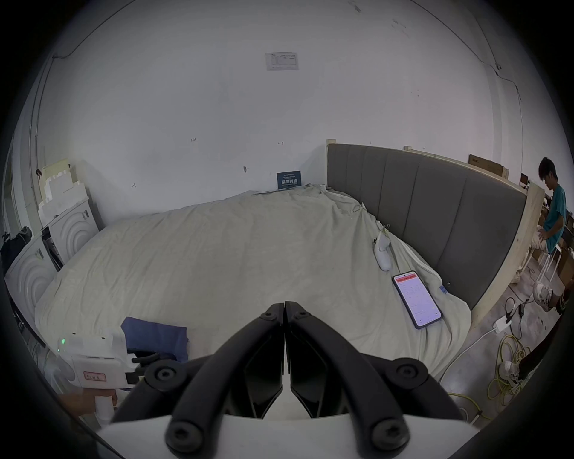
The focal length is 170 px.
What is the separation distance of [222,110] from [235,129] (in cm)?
17.1

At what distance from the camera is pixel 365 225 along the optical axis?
0.59 metres

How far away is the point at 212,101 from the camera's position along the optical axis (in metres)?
0.86

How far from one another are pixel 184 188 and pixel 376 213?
1.25 m

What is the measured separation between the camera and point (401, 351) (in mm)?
224

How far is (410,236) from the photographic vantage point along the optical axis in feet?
1.45

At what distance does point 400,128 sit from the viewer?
1.13m

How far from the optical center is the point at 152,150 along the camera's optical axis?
911mm

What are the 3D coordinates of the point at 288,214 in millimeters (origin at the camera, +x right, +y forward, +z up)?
(7, 756, 68)

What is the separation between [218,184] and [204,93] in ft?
2.26

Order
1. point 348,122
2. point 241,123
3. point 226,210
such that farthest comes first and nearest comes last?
point 348,122 > point 241,123 > point 226,210

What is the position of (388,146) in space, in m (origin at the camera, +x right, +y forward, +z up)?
(0.879, 1.202, 0.726)

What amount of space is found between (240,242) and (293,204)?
1.214ft

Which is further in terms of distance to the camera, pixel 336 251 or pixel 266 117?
pixel 266 117

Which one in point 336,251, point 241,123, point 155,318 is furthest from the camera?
point 241,123

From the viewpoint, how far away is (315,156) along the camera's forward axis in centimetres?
117.2

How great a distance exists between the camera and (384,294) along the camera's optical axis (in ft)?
1.16

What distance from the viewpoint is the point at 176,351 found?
0.24 metres

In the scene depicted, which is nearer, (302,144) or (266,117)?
(266,117)

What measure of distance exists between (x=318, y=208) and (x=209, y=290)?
572 mm

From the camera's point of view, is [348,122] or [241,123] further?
[348,122]

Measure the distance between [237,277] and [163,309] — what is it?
0.24 m

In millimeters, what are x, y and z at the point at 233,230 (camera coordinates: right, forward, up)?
(-226, 683, -1)
